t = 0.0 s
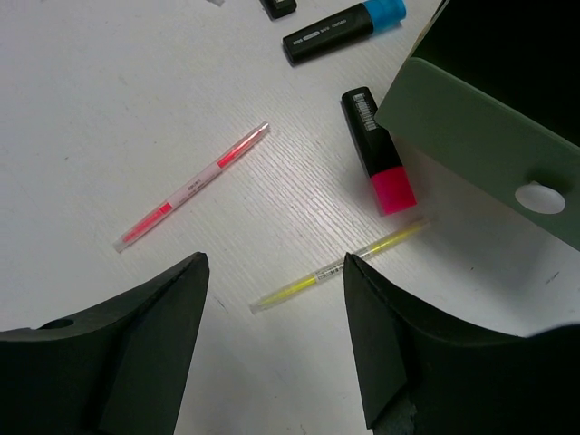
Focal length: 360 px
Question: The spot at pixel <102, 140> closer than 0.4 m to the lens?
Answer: yep

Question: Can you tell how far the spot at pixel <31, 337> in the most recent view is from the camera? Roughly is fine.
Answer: about 0.06 m

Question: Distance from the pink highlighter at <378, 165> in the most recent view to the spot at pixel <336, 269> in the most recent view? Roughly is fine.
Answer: about 0.09 m

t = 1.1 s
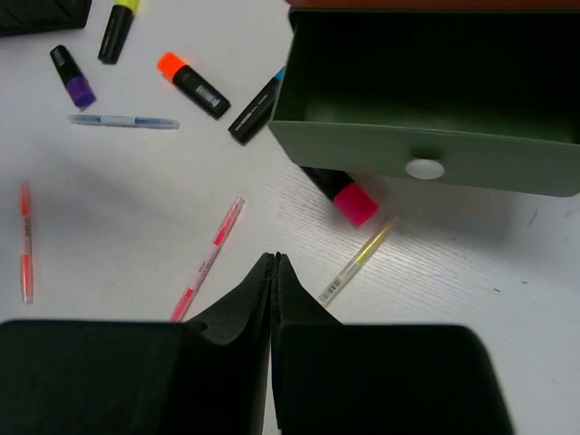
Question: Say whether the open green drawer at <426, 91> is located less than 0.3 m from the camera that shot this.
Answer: yep

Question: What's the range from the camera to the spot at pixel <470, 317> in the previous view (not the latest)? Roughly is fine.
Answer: about 0.28 m

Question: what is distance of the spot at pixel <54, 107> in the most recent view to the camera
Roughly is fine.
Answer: about 0.45 m

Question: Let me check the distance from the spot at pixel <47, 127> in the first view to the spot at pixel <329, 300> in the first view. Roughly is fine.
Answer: about 0.27 m

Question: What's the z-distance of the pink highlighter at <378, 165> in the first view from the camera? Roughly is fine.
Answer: about 0.27 m

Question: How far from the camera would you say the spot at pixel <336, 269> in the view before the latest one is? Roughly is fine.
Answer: about 0.27 m

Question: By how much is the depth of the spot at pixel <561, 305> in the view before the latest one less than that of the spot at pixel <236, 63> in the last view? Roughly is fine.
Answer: 0.12 m

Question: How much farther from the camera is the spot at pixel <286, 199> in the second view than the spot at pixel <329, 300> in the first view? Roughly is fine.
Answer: 0.07 m

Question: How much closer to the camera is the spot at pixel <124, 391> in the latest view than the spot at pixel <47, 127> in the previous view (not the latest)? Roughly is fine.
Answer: 0.26 m

